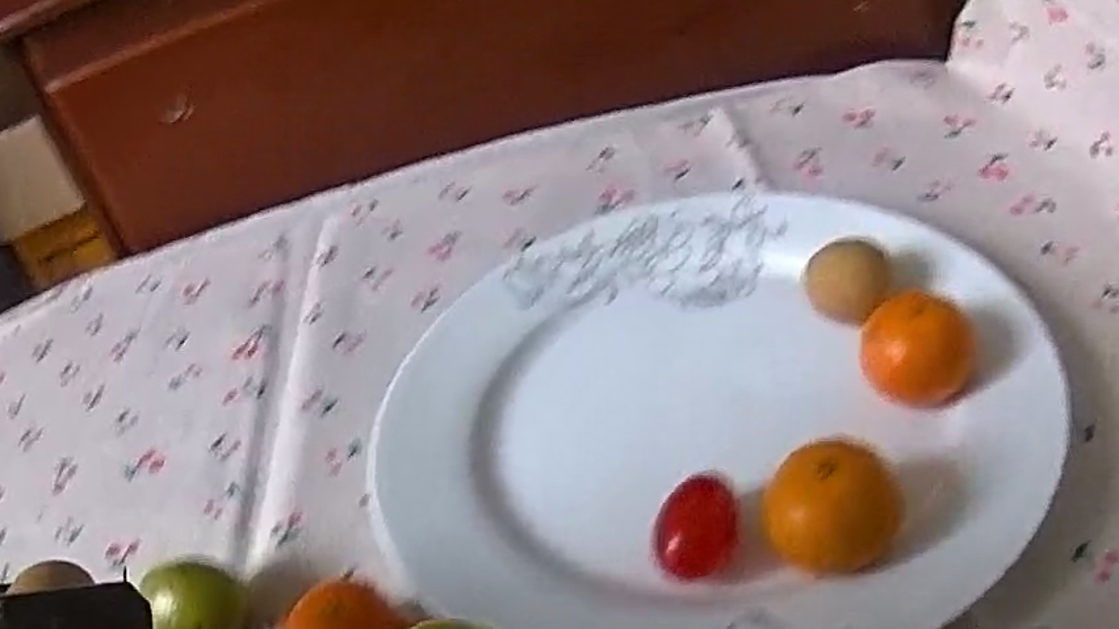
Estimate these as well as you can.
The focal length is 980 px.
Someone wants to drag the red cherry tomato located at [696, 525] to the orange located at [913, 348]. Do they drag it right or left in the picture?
right

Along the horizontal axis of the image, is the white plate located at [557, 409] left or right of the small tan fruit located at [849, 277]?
left

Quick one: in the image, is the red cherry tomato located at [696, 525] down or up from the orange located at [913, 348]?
down

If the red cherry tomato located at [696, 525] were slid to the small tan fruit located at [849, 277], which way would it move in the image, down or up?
up

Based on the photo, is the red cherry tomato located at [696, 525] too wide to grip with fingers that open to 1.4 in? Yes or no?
no

